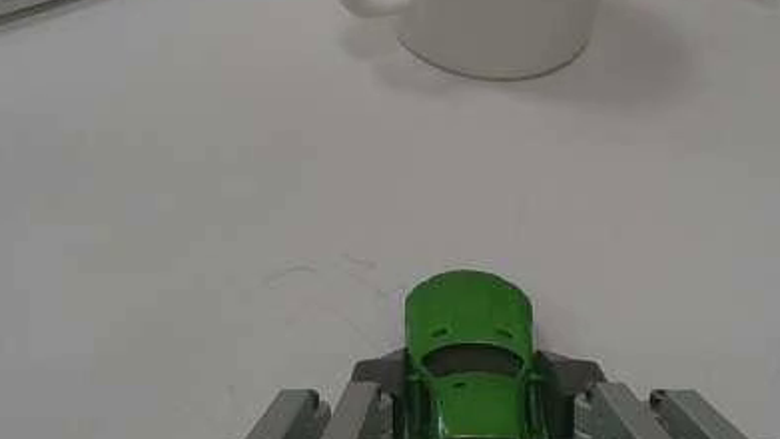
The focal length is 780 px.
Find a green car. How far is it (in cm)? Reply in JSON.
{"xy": [473, 384], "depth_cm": 19.0}
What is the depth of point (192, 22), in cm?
33.1
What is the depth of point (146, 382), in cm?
22.0
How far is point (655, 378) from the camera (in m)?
0.235
